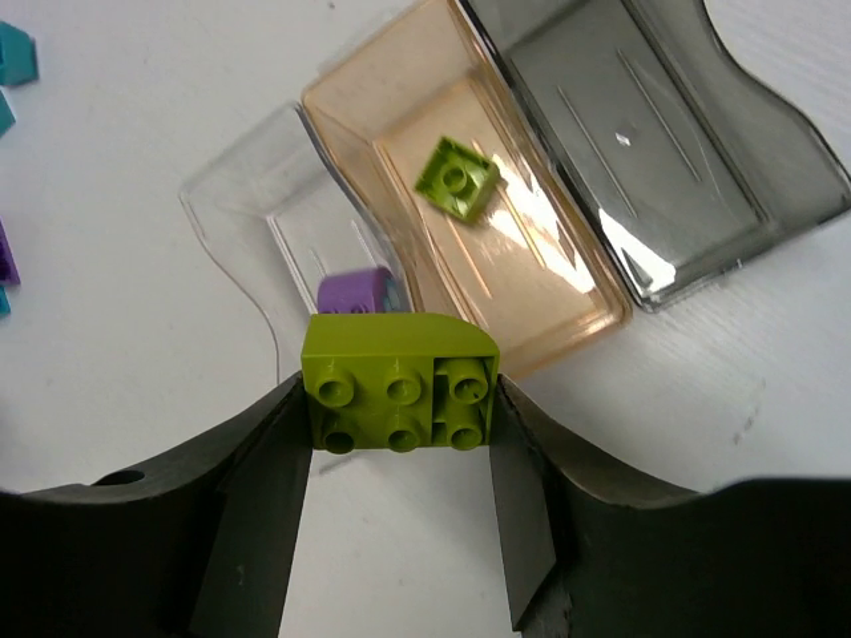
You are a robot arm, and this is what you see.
Operator: Is the hand placed to the right of the purple brick located at x=362, y=291?
Robot: Yes.
Operator: Is the purple brick located at x=362, y=291 a place that the lime green curved plastic brick located at x=400, y=382 reaches by moving closer to the camera or farther from the camera?
Robot: farther
